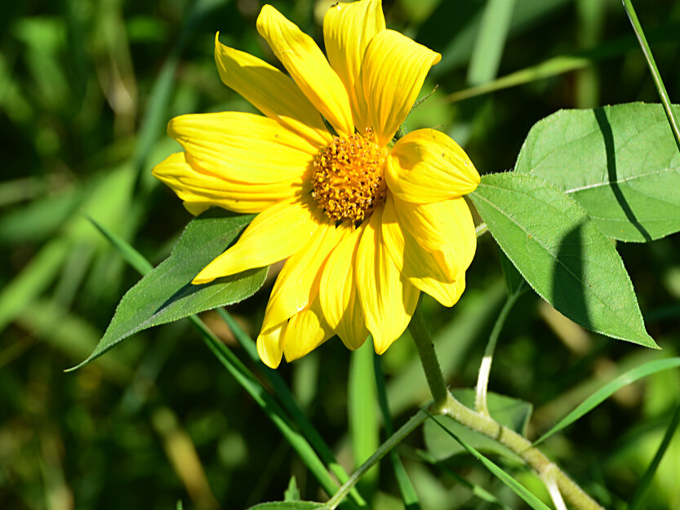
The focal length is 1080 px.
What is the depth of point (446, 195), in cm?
22.2
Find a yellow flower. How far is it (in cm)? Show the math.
Pixel: (331, 181)
Edge pixels: (273, 7), (378, 352)
Size in the image = sqrt((378 - 273)**2 + (352 - 7)**2) = 361 px
Real size ~ 8.2 cm
Depth = focal length * real size / size in the image = 1080 * 8.2 / 361 = 24.5 cm
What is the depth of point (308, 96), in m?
0.25
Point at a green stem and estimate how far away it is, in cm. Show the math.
Pixel: (491, 353)
Edge pixels: (476, 410), (520, 282)
Size in the image = sqrt((520 - 476)**2 + (410 - 282)**2) = 135 px
Real size ~ 3.2 cm
Depth = focal length * real size / size in the image = 1080 * 3.2 / 135 = 25.6 cm
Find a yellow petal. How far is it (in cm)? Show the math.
Pixel: (243, 147)
Edge pixels: (166, 130), (309, 162)
Size in the image = sqrt((309 - 166)**2 + (162 - 130)**2) = 147 px
Real size ~ 3.4 cm
Depth = focal length * real size / size in the image = 1080 * 3.4 / 147 = 25.0 cm
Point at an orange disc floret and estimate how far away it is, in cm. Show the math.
Pixel: (349, 177)
Edge pixels: (338, 221), (367, 128)
Size in the image = sqrt((367 - 338)**2 + (221 - 128)**2) = 97 px
Real size ~ 2.3 cm
Depth = focal length * real size / size in the image = 1080 * 2.3 / 97 = 25.6 cm
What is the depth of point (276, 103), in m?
0.26
